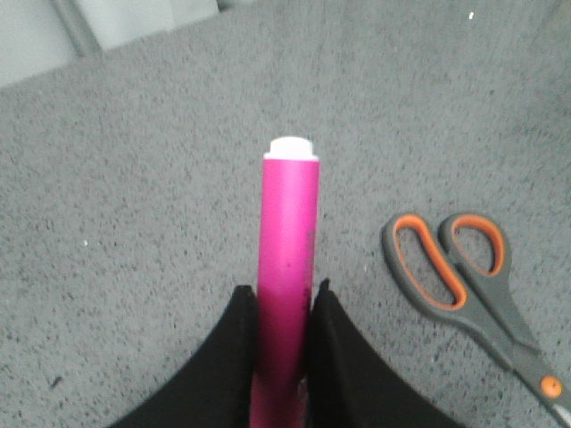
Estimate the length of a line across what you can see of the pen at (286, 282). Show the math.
Physical span ≈ 1.3 cm
Edges: (257, 281), (311, 284)
Span in pixels = √((311 − 257)² + (284 − 281)²) = 54 px
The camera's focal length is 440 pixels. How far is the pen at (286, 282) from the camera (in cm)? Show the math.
Depth = focal length × physical span ÷ span in pixels = 440 × 1.3 ÷ 54 = 10.6 cm
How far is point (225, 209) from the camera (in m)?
0.30
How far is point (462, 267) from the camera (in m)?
0.26
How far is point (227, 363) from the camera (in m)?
0.08
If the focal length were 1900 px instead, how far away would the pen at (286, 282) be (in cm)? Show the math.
Depth = focal length × physical span ÷ span in pixels = 1900 × 1.3 ÷ 54 = 45.7 cm
